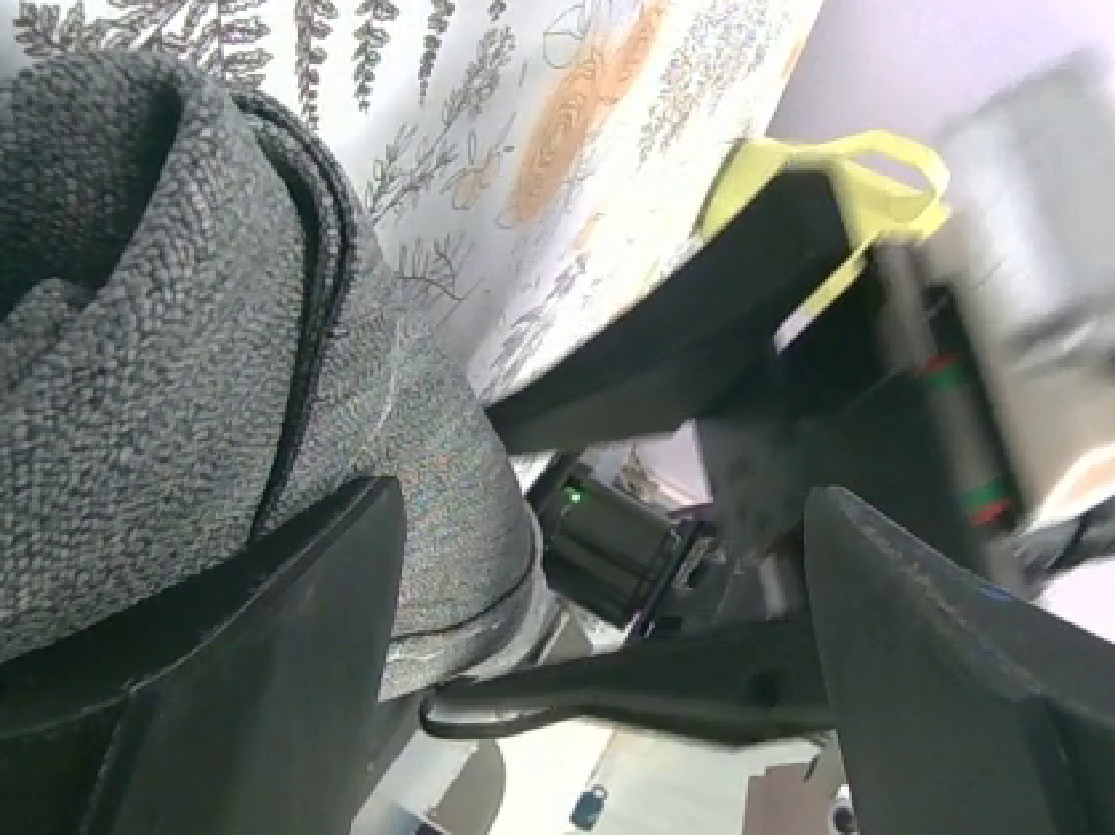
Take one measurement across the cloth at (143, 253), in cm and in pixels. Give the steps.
Actual span ≈ 4.9 cm
Opposite edges: (135, 55), (158, 589)
Apparent span = √((158 − 135)² + (589 − 55)²) = 534 px
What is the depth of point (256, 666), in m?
0.092
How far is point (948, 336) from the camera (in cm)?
19.9
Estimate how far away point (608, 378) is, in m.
0.230
